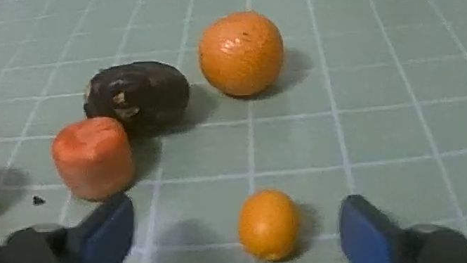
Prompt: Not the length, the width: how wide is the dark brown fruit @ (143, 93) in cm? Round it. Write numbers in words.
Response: Three centimetres

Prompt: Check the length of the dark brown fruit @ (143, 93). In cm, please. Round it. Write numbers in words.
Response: Four centimetres

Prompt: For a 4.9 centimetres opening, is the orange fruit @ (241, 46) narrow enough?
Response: Yes

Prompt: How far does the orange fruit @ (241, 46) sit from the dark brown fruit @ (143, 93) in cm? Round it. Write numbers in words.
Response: Five centimetres

